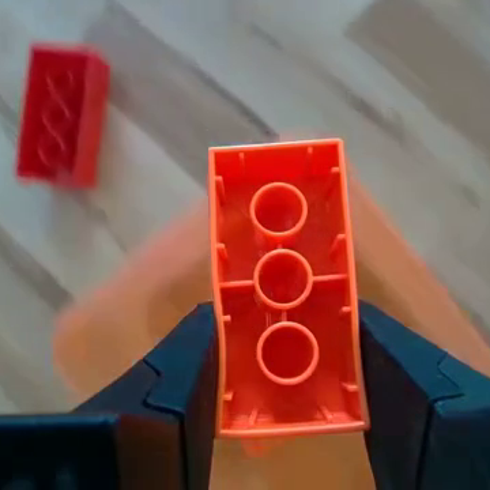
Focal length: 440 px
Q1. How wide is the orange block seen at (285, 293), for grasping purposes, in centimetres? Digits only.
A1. 3.0

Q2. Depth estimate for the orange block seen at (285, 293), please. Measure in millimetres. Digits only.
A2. 99

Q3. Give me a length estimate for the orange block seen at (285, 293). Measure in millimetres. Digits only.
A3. 62

